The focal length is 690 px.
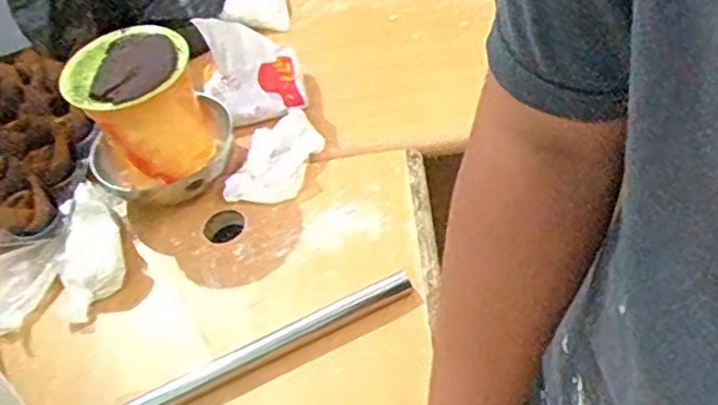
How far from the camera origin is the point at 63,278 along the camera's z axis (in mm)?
783

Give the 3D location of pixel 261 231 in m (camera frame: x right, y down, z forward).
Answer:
(-0.113, 0.034, 0.808)

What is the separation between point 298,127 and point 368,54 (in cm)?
18.1

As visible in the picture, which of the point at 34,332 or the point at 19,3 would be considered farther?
the point at 19,3

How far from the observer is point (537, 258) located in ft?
1.239

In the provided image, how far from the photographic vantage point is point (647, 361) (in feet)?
0.942

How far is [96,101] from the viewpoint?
721 mm

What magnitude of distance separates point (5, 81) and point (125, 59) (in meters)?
0.297

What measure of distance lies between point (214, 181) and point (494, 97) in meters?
0.520

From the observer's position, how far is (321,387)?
0.674 meters

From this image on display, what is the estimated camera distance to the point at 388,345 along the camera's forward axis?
69.2 centimetres

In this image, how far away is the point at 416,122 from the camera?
88.8cm

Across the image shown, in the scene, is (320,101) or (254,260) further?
(320,101)

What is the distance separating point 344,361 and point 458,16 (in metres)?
0.564

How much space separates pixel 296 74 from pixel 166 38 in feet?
0.667

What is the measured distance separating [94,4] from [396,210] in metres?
0.667

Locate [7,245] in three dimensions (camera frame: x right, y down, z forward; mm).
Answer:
(-417, 51, 823)

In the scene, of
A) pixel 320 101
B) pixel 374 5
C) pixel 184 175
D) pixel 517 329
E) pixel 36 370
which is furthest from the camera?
pixel 374 5

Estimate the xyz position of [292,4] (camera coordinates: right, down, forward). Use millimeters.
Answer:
(-105, -311, 1092)

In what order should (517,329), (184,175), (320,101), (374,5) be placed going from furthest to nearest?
(374,5)
(320,101)
(184,175)
(517,329)

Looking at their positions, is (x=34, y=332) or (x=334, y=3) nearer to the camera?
(x=34, y=332)

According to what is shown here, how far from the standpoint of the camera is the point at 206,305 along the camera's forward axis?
749mm

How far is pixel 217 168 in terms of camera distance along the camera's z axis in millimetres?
821
